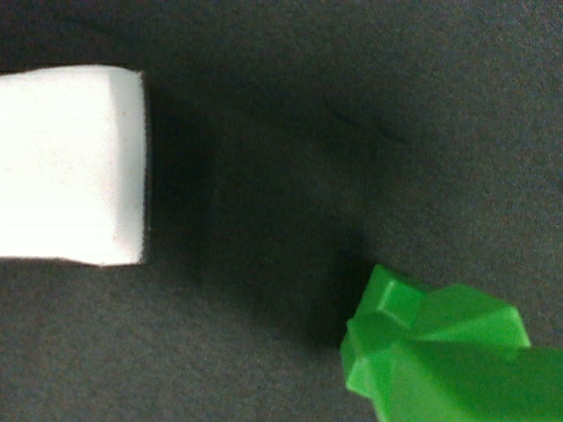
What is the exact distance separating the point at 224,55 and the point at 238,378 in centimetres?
10.7

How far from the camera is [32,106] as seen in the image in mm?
148

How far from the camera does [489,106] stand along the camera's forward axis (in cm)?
17.6

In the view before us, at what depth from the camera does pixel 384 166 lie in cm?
17.6

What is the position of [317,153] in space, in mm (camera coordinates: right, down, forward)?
(11, -19, 177)

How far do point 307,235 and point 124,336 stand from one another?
69 millimetres

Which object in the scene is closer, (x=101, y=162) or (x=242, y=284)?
(x=101, y=162)

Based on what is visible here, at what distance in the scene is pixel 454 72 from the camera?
0.176 meters

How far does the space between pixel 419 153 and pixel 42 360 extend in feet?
0.467

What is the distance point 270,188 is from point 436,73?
0.217 feet

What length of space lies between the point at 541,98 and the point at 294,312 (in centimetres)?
10.6

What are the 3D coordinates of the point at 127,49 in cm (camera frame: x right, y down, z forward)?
(-5.1, -5.4, 17.9)

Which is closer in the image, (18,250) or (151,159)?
(18,250)

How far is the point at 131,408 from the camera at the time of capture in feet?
0.586

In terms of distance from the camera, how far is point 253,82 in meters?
0.178

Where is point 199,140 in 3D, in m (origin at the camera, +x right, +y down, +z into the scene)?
(-0.028, -0.024, 0.178)

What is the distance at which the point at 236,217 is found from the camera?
0.583 feet

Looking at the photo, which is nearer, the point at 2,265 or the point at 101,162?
the point at 101,162

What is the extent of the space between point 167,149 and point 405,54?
84 mm

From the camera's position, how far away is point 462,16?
6.93 inches

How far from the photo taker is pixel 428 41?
17.6cm
